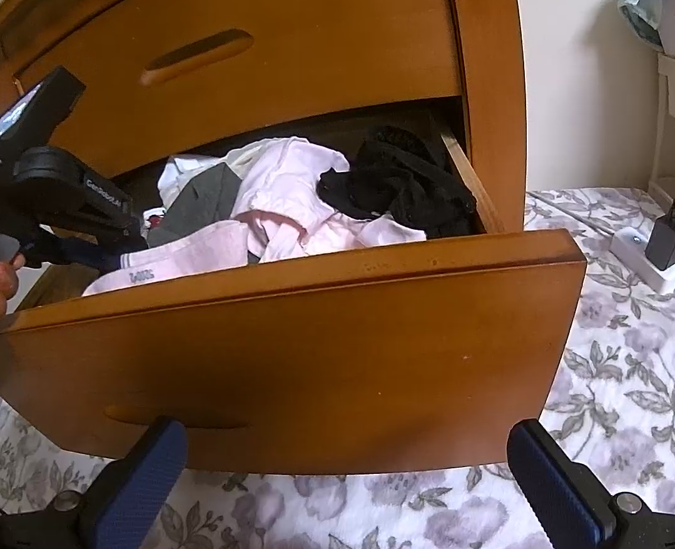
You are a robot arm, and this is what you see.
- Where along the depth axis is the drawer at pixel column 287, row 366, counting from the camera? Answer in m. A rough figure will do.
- 0.14 metres
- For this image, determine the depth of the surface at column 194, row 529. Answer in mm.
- 301 millimetres
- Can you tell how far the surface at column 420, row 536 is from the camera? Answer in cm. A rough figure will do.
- 26 centimetres
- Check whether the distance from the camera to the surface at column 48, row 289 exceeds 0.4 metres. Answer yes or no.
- no
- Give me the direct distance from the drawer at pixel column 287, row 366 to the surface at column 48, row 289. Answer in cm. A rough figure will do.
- 27 centimetres
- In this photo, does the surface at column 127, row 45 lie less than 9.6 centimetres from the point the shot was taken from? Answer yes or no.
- no
